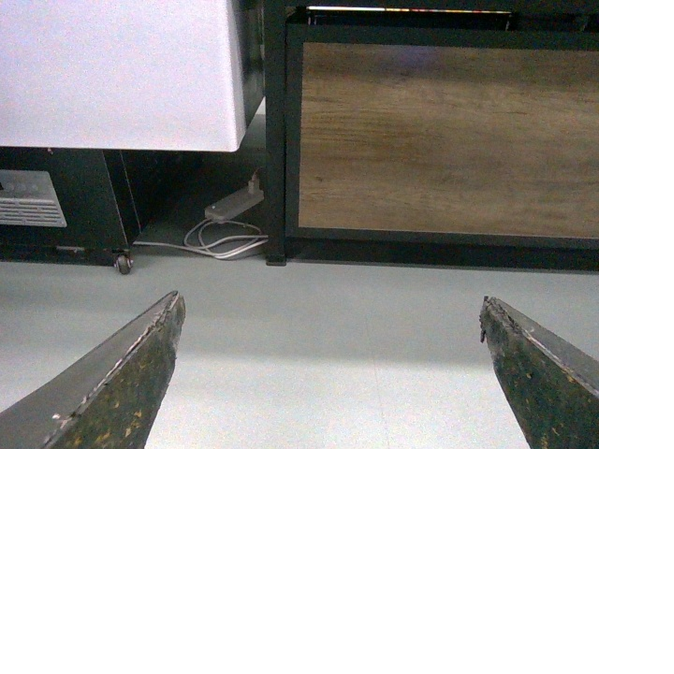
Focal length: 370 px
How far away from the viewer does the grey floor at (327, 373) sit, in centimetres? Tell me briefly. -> 71 centimetres, roughly.
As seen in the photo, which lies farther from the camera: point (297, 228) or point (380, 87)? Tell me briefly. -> Point (297, 228).
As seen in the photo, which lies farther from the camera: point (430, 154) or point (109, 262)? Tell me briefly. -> Looks like point (109, 262).
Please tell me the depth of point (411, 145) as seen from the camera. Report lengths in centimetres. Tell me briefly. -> Somewhere near 78 centimetres.
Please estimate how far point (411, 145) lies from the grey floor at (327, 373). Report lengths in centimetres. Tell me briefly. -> Roughly 49 centimetres in a straight line.
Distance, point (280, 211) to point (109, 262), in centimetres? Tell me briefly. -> About 45 centimetres, straight-line.
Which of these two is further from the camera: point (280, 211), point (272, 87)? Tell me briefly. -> I think point (280, 211).
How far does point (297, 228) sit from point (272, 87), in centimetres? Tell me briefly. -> approx 33 centimetres
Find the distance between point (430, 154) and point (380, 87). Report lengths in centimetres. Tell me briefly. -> They're about 18 centimetres apart.
